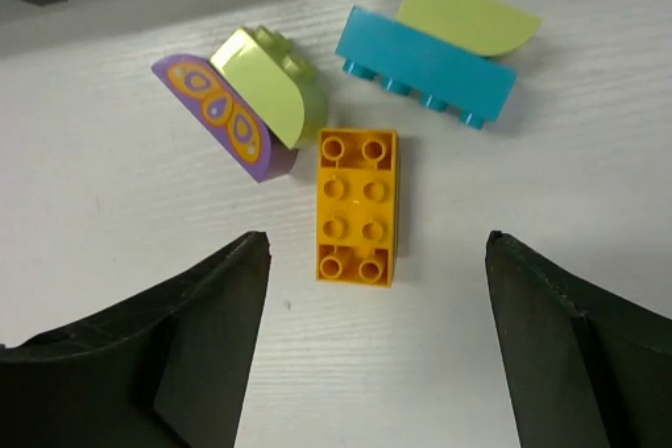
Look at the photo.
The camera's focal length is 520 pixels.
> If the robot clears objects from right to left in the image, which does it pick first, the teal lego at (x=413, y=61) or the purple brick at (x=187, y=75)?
the teal lego
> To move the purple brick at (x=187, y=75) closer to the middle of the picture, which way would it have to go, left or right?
right
